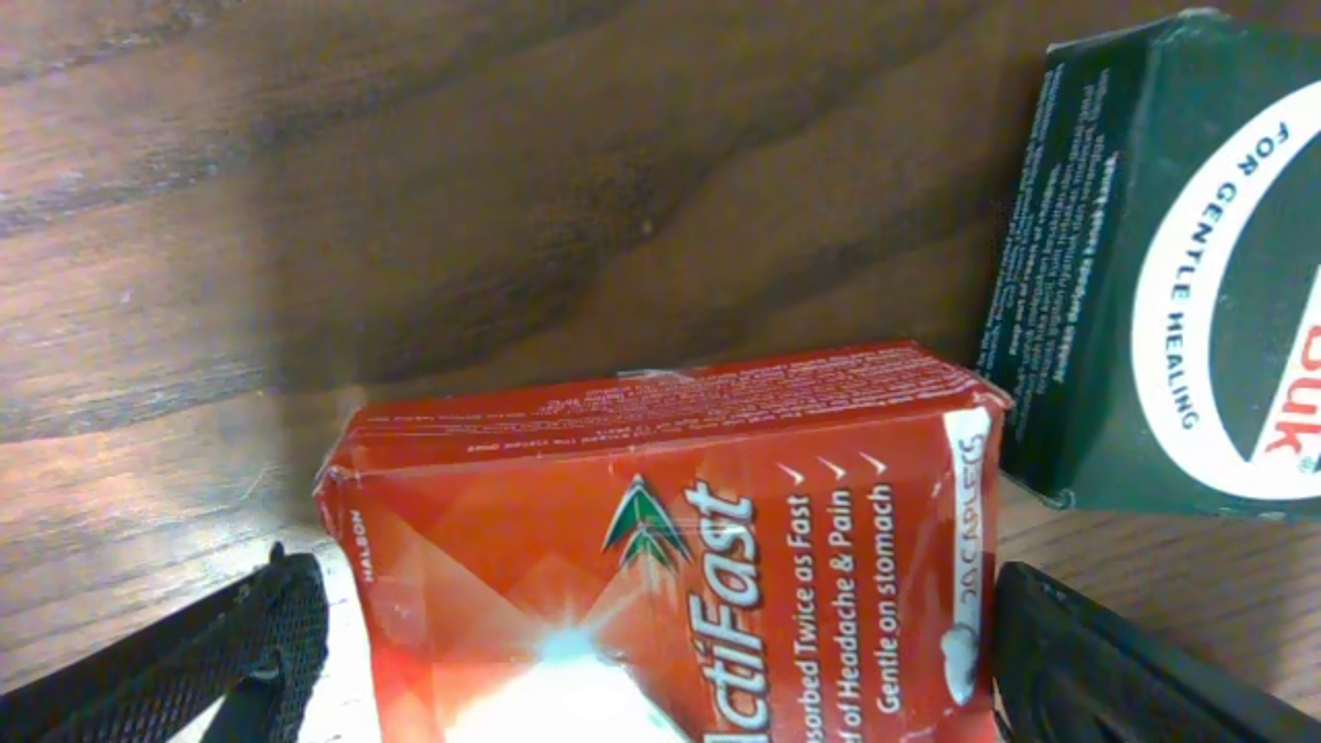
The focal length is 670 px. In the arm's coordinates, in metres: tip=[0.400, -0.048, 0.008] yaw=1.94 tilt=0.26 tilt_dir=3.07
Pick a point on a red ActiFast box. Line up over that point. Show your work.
Red ActiFast box: at (661, 514)
Going straight down, the gripper lands at: (653, 614)
Gap right in the picture ≈ 0.000 m
Gap up in the picture ≈ 0.019 m
Picture right, in the arm's axes = (cos(yaw), sin(yaw)) = (cos(1.94), sin(1.94)) = (-0.361, 0.933)
Picture up, in the arm's axes = (-sin(yaw), cos(yaw)) = (-0.933, -0.361)
Move = gap right · picture right + gap up · picture up = 0.000 · (-0.361, 0.933) + 0.019 · (-0.933, -0.361) = (-0.018, -0.007) m
Target = tip + move = (0.400, -0.048) + (-0.018, -0.007) = (0.382, -0.055) m
Distance to move = √((-0.018)² + (-0.007)²) = 0.019 m
Lined up before moving (within 0.02 m)? 0.019 < 0.02, so yes
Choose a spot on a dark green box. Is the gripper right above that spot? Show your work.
Dark green box: at (1177, 269)
Going straight down, the gripper lands at: (653, 614)
Gap right in the picture ≈ 0.064 m
Gap up in the picture ≈ 0.049 m
Picture right, in the arm's axes = (cos(yaw), sin(yaw)) = (cos(1.94), sin(1.94)) = (-0.361, 0.933)
Picture up, in the arm's axes = (-sin(yaw), cos(yaw)) = (-0.933, -0.361)
Move = gap right · picture right + gap up · picture up = 0.064 · (-0.361, 0.933) + 0.049 · (-0.933, -0.361) = (-0.069, 0.042) m
Target = tip + move = (0.400, -0.048) + (-0.069, 0.042) = (0.331, -0.006) m
Distance to move = √((-0.069)² + 0.042²) = 0.081 m
Lined up (within 0.02 m)? 0.081 ≥ 0.02, so no
